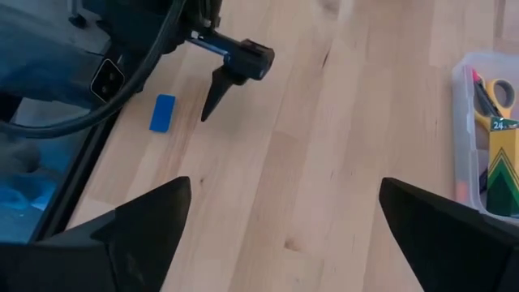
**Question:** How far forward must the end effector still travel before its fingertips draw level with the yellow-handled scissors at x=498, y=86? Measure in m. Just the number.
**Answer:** 0.279

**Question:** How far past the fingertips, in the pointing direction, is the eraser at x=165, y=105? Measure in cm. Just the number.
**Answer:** 23.1

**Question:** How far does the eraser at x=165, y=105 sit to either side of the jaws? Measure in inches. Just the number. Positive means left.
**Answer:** +5.1

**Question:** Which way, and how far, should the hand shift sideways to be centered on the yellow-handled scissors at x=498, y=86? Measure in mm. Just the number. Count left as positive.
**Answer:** -328

